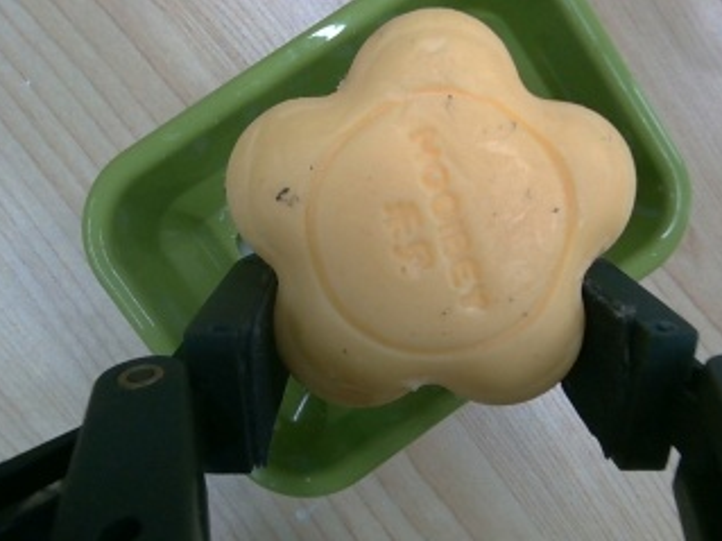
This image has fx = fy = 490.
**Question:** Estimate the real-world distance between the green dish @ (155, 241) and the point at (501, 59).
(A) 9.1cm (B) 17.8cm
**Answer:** A

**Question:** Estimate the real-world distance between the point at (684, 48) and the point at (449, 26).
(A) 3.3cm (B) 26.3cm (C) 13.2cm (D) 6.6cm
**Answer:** C

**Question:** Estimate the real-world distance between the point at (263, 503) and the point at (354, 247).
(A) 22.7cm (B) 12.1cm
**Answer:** B

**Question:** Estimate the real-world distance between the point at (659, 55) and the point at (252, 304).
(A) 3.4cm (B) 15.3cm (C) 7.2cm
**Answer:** B

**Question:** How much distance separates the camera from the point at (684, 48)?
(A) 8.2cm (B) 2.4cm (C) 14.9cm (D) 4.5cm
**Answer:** C

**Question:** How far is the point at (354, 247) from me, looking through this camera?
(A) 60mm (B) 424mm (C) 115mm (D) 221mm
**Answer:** A

